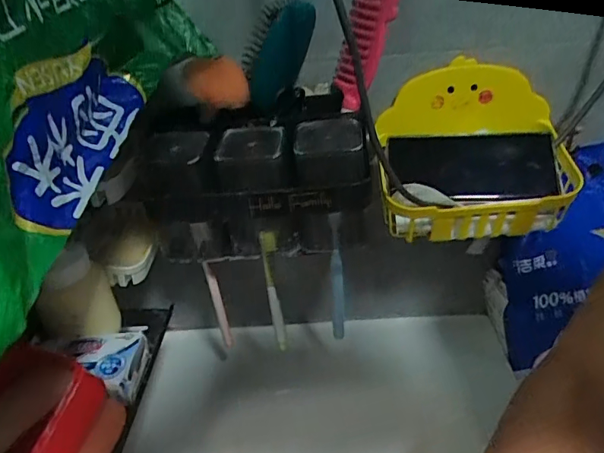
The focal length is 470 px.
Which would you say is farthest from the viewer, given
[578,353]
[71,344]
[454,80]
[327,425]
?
[327,425]

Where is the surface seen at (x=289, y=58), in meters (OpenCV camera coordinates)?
(-0.014, -0.189, 0.534)

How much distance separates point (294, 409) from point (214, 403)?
103mm

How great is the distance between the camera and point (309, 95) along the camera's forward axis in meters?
0.526

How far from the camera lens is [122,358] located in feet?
1.328

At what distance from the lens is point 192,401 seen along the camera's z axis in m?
0.597

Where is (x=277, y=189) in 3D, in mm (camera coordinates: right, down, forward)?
(-22, -33, 422)

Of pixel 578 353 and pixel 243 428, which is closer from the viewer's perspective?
pixel 578 353

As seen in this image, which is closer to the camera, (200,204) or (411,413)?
(200,204)

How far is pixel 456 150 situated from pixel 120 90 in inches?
13.40

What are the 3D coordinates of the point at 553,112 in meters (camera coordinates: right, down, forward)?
(0.281, -0.128, 0.528)

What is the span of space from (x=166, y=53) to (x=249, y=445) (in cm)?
46.2

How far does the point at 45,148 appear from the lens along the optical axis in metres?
0.241

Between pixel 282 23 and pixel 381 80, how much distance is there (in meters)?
0.117

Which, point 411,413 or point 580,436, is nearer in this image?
point 580,436

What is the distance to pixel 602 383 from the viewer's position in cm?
36.6

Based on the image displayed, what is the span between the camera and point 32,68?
0.792ft

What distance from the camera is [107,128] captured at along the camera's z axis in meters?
0.313

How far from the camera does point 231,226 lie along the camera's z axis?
1.481ft

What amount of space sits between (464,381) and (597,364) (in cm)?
28.9

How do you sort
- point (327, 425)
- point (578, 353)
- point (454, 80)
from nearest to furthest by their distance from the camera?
point (578, 353)
point (454, 80)
point (327, 425)

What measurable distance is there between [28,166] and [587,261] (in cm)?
57.5

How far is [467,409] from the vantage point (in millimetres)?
621
